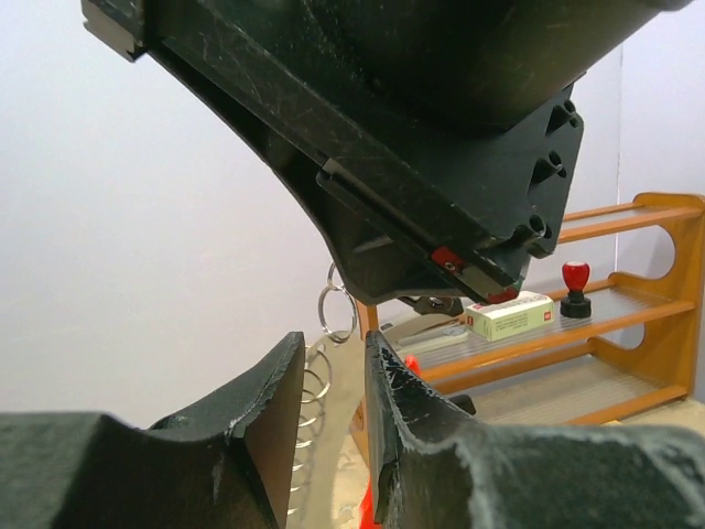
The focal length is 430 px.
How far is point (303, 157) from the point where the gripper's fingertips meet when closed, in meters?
0.065

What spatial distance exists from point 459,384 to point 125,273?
53.8cm

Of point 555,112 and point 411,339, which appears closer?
point 555,112

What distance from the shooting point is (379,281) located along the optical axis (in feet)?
0.504

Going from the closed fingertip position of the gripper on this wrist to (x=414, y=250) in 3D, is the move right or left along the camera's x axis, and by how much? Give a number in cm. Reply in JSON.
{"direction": "right", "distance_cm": 2.0}

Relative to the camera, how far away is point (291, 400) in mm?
113

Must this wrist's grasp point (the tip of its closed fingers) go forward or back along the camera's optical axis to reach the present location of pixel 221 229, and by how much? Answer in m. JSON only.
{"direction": "forward", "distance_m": 0.439}

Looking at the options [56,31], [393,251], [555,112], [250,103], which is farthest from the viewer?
[56,31]

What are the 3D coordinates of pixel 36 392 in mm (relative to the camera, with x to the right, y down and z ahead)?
(-422, 163, 556)

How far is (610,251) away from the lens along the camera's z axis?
0.766 m

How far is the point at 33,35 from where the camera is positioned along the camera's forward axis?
1.594ft

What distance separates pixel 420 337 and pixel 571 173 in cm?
47.9

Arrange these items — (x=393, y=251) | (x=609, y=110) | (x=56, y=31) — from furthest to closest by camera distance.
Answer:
(x=609, y=110)
(x=56, y=31)
(x=393, y=251)

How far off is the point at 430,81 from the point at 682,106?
764 mm

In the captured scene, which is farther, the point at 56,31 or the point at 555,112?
the point at 56,31

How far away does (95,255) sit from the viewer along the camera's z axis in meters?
0.548

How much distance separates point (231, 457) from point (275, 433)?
35mm

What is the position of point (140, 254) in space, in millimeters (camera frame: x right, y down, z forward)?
(-288, -19, 564)

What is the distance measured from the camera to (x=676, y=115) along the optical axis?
639 millimetres

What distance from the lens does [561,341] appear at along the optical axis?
21.65 inches

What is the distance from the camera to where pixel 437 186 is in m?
0.072

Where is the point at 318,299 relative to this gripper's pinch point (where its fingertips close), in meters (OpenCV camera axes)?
(-0.050, 0.021, 0.495)

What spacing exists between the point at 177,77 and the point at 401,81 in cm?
5.4

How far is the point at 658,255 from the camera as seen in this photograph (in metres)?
0.678

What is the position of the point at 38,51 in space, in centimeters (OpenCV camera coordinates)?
(-37.0, -25.1, 49.0)

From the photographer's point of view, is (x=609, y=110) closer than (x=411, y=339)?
No

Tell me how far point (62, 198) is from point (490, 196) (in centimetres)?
60.1
